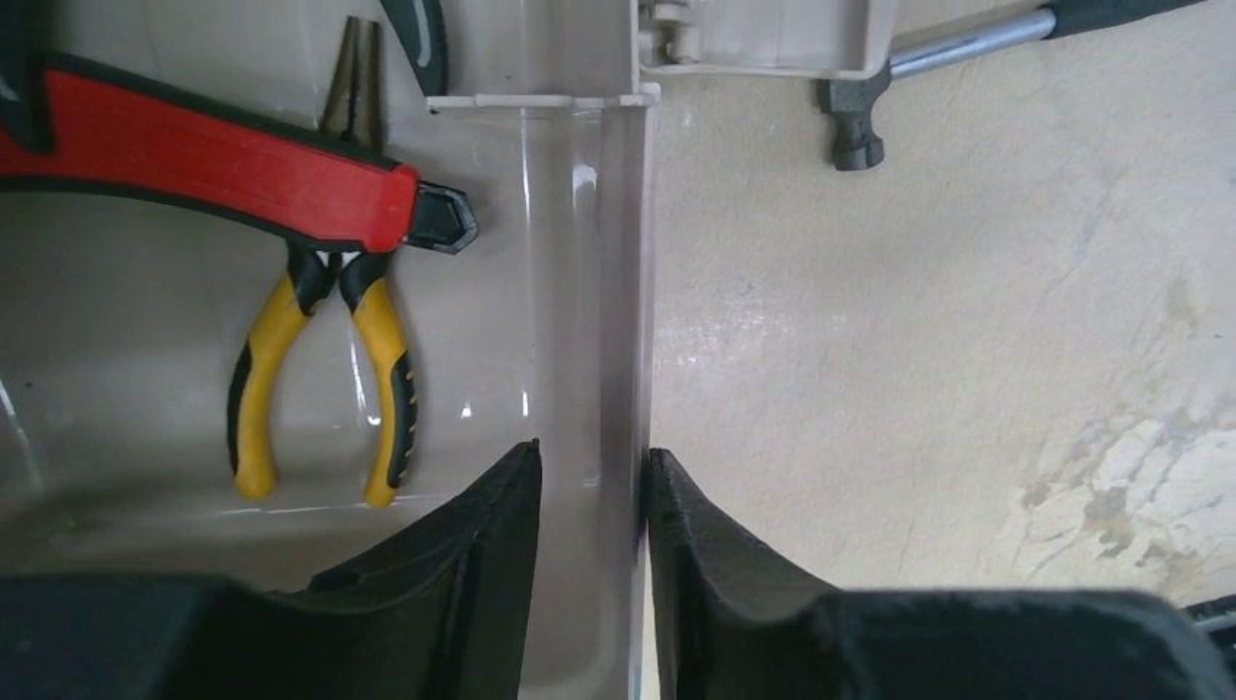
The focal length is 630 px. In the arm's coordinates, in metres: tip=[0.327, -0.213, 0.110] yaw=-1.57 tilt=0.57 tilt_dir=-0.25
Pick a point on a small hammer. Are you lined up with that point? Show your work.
Small hammer: pixel (964, 44)
Where the gripper would land: (565, 350)
Gap right in the picture ≈ 0.143 m
Gap up in the picture ≈ 0.111 m
Picture right, in the arm's axes = (cos(yaw), sin(yaw)) = (cos(-1.57), sin(-1.57)) = (0.001, -1.000)
Picture up, in the arm's axes = (-sin(yaw), cos(yaw)) = (1.000, 0.001)
Move = gap right · picture right + gap up · picture up = 0.143 · (0.001, -1.000) + 0.111 · (1.000, 0.001) = (0.111, -0.143) m
Goal = tip + move = (0.327, -0.213) + (0.111, -0.143) = (0.438, -0.356) m
Length of the move = √(0.111² + (-0.143)²) = 0.181 m
Lined up (within 0.02 m)? 0.181 ≥ 0.02, so no
